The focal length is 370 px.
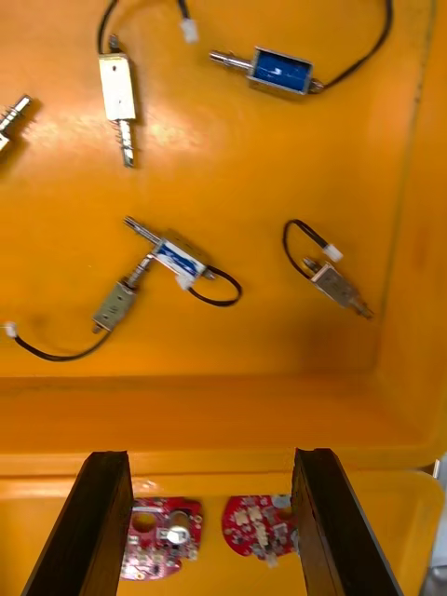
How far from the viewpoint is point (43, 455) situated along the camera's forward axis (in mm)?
191

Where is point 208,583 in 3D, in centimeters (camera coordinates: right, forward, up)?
(-0.6, 31.9, -26.0)

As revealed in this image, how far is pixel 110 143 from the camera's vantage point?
20.2 centimetres

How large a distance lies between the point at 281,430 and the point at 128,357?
0.357 ft

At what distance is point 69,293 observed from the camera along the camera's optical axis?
0.23 metres

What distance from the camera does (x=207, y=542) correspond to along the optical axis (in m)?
0.30

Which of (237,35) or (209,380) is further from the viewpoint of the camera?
(209,380)

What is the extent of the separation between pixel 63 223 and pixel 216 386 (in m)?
0.14

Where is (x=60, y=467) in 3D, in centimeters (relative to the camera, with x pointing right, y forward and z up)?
(-8.3, 19.4, -9.5)

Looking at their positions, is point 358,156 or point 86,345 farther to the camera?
point 86,345

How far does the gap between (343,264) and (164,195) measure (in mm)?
117

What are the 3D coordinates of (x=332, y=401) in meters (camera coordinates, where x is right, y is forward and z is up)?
(0.075, 0.230, -0.071)

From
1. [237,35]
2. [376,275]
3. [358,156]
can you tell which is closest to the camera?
[237,35]

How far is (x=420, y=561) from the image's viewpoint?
0.23m

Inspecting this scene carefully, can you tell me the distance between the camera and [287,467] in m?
0.20

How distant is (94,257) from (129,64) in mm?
107

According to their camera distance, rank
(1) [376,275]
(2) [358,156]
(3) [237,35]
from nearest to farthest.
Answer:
(3) [237,35] < (2) [358,156] < (1) [376,275]

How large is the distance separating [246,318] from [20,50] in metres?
0.19

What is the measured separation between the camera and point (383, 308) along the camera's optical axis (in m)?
0.24

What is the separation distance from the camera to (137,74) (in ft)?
0.63

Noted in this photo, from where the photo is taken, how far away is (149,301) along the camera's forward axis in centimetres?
23.3

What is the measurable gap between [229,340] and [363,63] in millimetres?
176

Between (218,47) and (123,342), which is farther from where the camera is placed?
(123,342)
